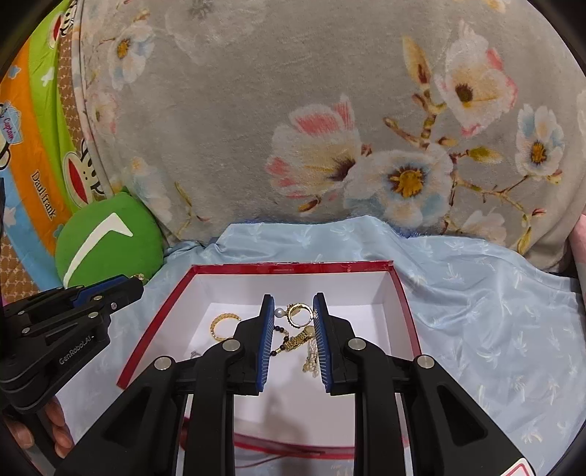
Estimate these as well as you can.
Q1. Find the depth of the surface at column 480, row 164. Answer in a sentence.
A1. The estimated depth of the surface at column 480, row 164 from the camera is 28.5 cm.

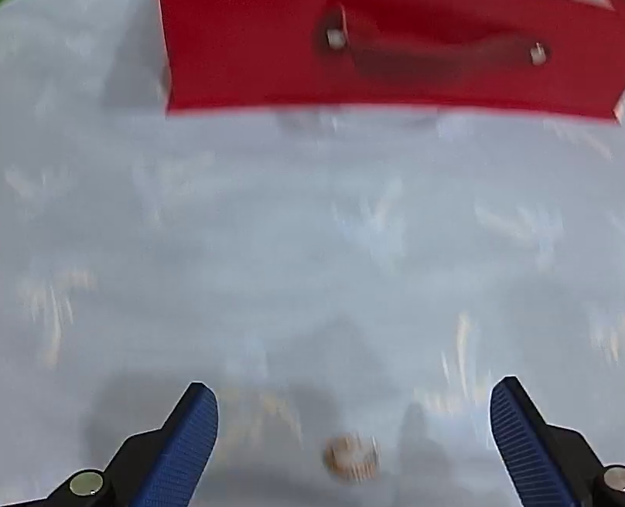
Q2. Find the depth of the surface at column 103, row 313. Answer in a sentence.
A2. The estimated depth of the surface at column 103, row 313 from the camera is 18.9 cm.

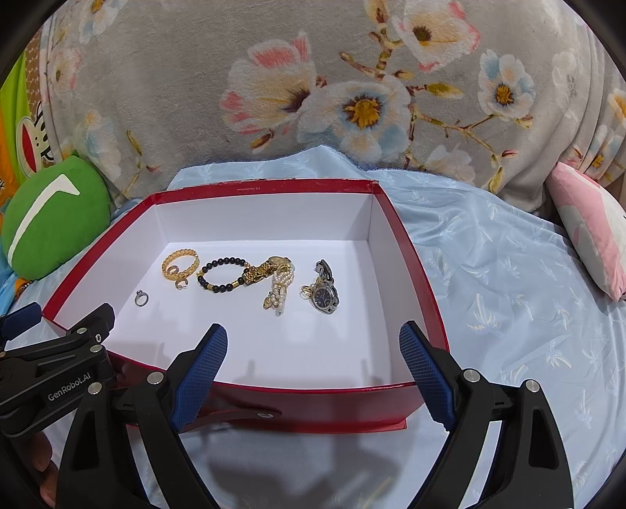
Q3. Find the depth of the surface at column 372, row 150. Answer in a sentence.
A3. The estimated depth of the surface at column 372, row 150 from the camera is 43.1 cm.

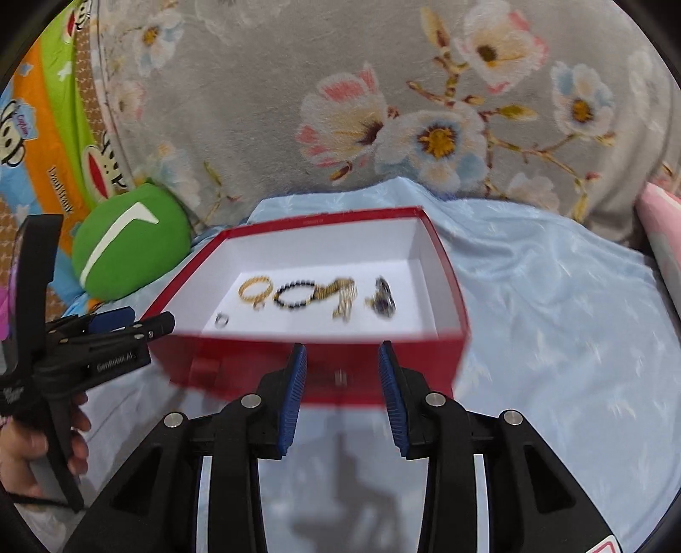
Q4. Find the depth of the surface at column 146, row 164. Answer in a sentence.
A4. The estimated depth of the surface at column 146, row 164 from the camera is 50.5 cm.

